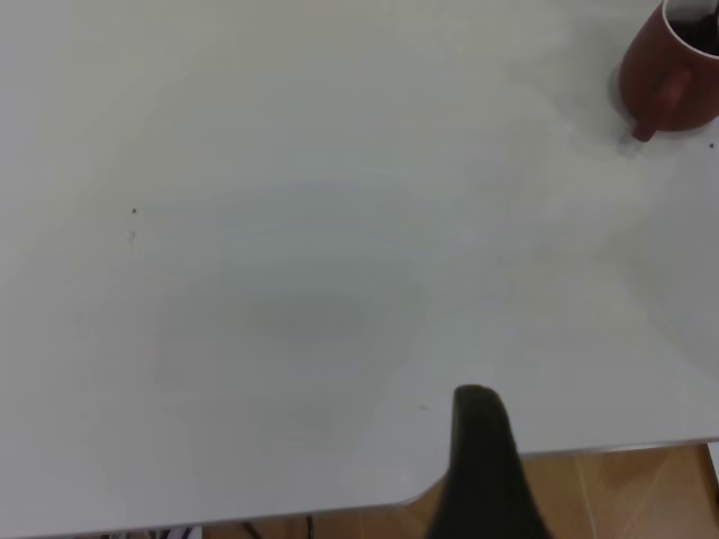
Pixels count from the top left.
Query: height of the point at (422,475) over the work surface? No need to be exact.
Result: 0 millimetres
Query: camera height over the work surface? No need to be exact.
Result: 473 millimetres
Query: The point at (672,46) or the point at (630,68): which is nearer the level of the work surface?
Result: the point at (630,68)
